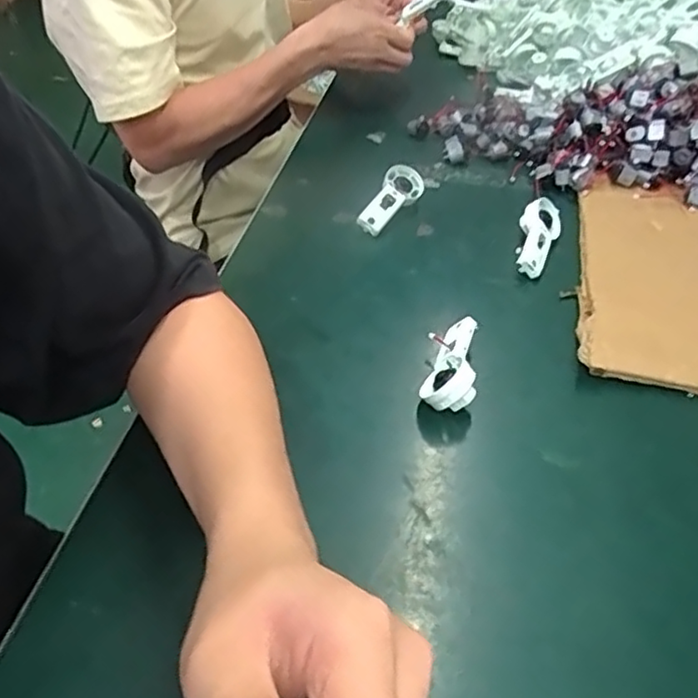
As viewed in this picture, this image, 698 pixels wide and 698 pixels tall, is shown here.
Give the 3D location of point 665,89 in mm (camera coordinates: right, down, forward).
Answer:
(340, -278, 707)

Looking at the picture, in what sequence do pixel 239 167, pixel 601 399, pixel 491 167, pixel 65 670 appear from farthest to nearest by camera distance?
pixel 239 167
pixel 491 167
pixel 601 399
pixel 65 670

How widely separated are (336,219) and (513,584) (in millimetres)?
406

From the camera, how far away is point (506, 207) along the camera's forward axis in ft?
2.236

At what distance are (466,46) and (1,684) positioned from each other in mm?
980

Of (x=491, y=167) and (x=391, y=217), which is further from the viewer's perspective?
(x=491, y=167)

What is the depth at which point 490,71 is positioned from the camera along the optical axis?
37.63 inches

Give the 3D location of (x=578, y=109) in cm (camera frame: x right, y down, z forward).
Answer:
(25.8, -26.9, 74.0)

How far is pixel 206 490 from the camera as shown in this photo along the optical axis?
0.291 m

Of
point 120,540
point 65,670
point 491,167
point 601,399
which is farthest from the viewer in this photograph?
point 491,167

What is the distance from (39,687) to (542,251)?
0.497 meters

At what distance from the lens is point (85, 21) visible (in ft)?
2.156

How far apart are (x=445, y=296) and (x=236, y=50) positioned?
46.9 cm

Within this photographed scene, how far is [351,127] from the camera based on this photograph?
2.925 feet

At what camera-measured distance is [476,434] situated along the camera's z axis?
0.457 meters

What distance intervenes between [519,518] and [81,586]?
25.7 cm

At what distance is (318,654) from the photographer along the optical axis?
18.7cm

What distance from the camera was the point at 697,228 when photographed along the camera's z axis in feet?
2.119

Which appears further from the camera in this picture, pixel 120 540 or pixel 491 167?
pixel 491 167

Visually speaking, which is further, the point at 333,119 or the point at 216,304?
the point at 333,119

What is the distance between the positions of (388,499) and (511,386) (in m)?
0.133

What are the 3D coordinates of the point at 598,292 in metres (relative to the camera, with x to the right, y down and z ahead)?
(0.211, -0.048, 0.558)

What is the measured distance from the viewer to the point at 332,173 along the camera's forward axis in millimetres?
739
